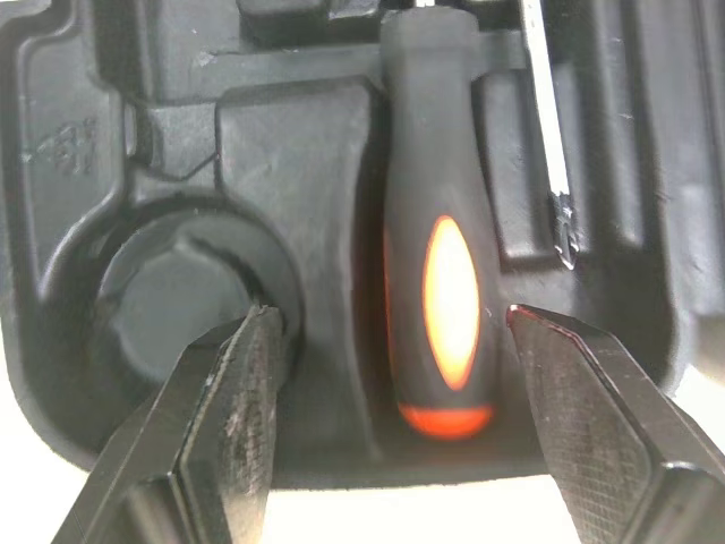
By my estimate, pixel <31, 202> is 0.102 m from the camera.
The camera sees pixel <475, 374> at a depth of 0.091 m.
The estimated depth of pixel <42, 204> from the camera is 0.102 m.
Between pixel <589, 289> and pixel <581, 400>, the one lying at greater depth is pixel <589, 289>.
Pixel <394, 197> lies at roughly 0.097 m from the camera.
The camera sees pixel <548, 258> at a depth of 0.102 m.
distance from pixel <394, 197> to pixel <42, 204> is roughly 0.082 m
